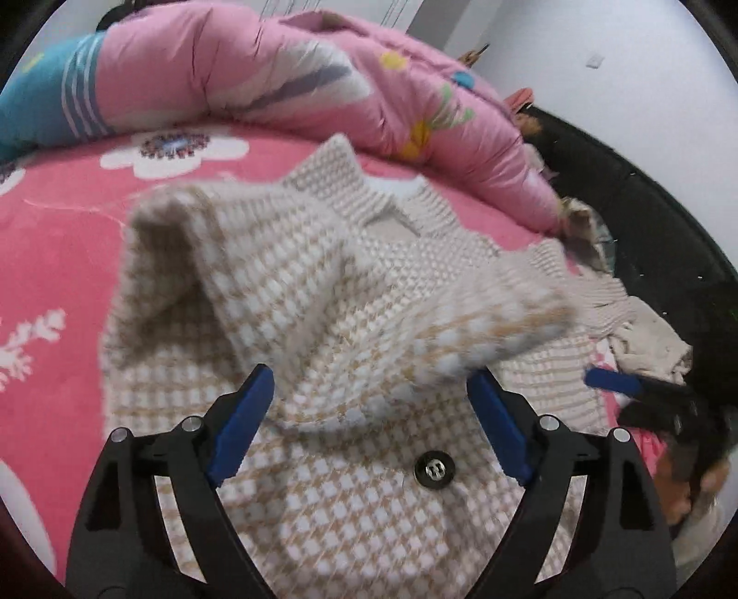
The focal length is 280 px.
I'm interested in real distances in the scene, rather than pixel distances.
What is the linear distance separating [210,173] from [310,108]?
242 mm

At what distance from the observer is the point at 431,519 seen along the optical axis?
11.7cm

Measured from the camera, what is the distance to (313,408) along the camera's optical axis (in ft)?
0.436

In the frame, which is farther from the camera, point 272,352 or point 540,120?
point 540,120

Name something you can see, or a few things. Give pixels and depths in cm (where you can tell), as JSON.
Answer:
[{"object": "dark button", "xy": [434, 469], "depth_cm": 13.7}, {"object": "blue striped pillow", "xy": [42, 106]}, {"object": "pink bed sheet", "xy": [56, 240]}, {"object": "beige-and-white checked knit cardigan", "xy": [351, 498], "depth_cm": 11.7}, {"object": "puffy pink quilt", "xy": [277, 69], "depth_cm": 34.4}]

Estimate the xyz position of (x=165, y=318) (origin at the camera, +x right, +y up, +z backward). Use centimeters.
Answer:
(-11.4, -1.4, -12.7)

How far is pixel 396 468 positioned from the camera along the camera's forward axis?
13.5 centimetres

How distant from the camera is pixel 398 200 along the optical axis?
360 mm

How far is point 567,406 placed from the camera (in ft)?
0.661

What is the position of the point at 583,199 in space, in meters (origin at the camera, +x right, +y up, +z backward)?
(0.761, 0.337, -0.758)

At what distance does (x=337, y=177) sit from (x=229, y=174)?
0.456ft

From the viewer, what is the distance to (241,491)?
0.099 metres

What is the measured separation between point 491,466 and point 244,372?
0.533ft

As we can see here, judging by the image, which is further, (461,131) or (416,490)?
(461,131)

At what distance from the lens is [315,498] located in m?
0.111

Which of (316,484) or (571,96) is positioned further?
(571,96)

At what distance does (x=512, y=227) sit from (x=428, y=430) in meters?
0.559

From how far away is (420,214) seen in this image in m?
0.351
